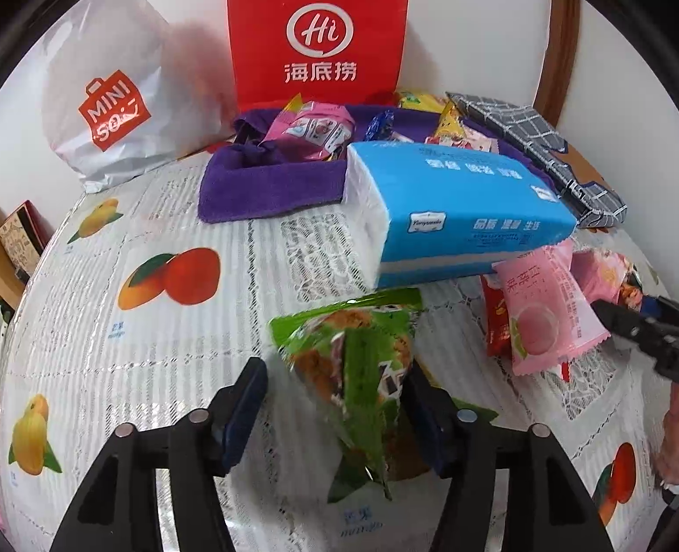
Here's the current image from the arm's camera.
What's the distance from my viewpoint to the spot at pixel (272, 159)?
Approximately 0.197 m
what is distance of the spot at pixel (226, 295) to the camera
Approximately 0.149 m
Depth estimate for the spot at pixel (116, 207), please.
Approximately 0.220 m
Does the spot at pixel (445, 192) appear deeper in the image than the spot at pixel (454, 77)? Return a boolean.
False
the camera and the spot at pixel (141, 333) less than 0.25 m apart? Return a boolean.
True
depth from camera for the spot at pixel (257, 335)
Approximately 0.133 m
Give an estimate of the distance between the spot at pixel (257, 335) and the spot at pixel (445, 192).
Approximately 0.121 m
